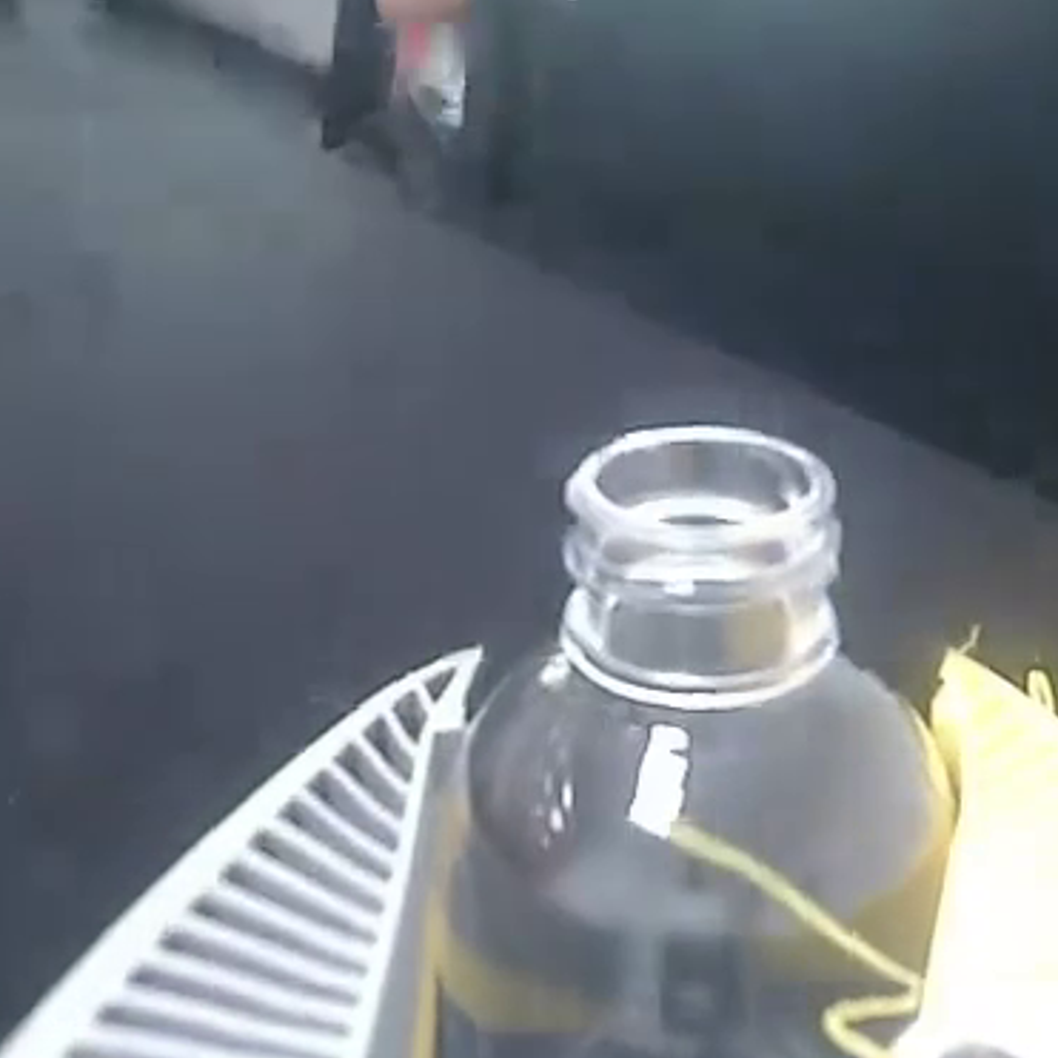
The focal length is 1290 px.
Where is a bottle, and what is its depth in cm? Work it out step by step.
Pixel: (663, 765)
Opposite edges: (452, 795), (948, 795)
Size in the image = 948 - 452 = 496 px
Physical size ≈ 4.2 cm
Distance from the camera = focal length · physical size / size in the image = 1290 · 4.2 / 496 = 10.9 cm
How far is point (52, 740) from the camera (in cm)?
25.0
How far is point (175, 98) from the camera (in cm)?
50.8
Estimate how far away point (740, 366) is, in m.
0.463
